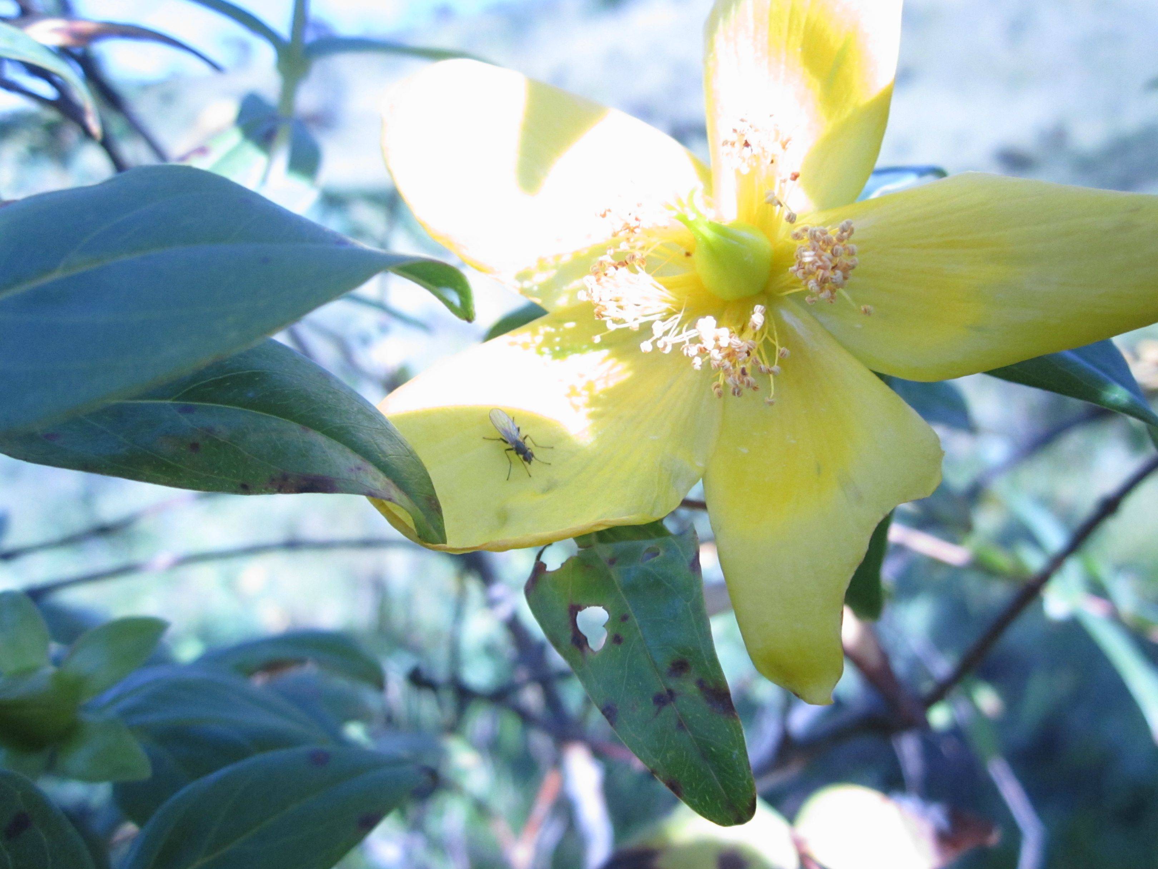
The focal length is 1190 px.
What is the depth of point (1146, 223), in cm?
8.6
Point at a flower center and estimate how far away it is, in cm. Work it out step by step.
Position in the image: (730, 256)
Edge pixels: (678, 213), (766, 288)
Size in the image = √((766 − 678)² + (288 − 213)²) = 116 px
Actual size ≈ 1.1 cm
Distance from the camera = focal length × actual size / size in the image = 1190 × 1.1 / 116 = 11.3 cm
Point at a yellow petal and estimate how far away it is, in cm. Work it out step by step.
Position in the image: (808, 501)
Edge pixels: (777, 681), (836, 344)
Size in the image = √((836 − 777)² + (681 − 344)²) = 342 px
Actual size ≈ 2.7 cm
Distance from the camera = focal length × actual size / size in the image = 1190 × 2.7 / 342 = 9.4 cm
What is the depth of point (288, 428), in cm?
8.2
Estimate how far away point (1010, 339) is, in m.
0.091
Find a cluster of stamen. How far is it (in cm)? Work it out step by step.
Position in the image: (668, 318)
Edge pixels: (599, 257), (770, 380)
Size in the image = √((770 − 599)² + (380 − 257)²) = 211 px
Actual size ≈ 2.0 cm
Distance from the camera = focal length × actual size / size in the image = 1190 × 2.0 / 211 = 11.3 cm
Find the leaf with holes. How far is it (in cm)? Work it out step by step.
Position in the image: (652, 663)
Edge pixels: (587, 535), (736, 823)
Size in the image = √((736 − 587)² + (823 − 535)²) = 324 px
Actual size ≈ 2.4 cm
Distance from the camera = focal length × actual size / size in the image = 1190 × 2.4 / 324 = 8.8 cm
